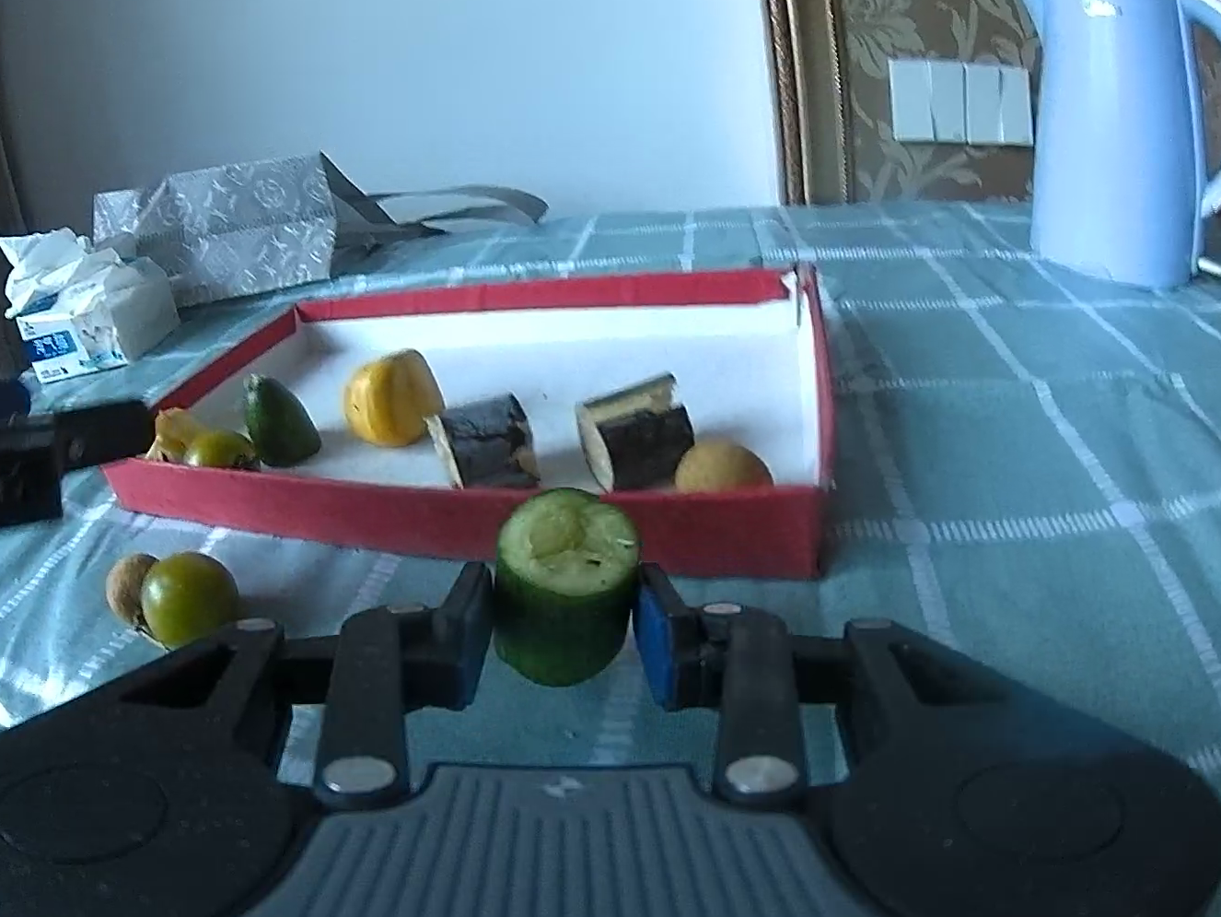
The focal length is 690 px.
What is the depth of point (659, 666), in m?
0.100
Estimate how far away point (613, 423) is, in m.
0.235
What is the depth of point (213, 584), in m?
0.197
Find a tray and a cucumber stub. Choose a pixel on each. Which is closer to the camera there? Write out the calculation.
Tray: pixel (740, 337), depth ~ 34.4 cm
Cucumber stub: pixel (566, 549), depth ~ 13.1 cm
Compare the depths: 13.1 < 34.4
Closer: cucumber stub
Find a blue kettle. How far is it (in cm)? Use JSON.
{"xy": [1129, 195], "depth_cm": 34.0}
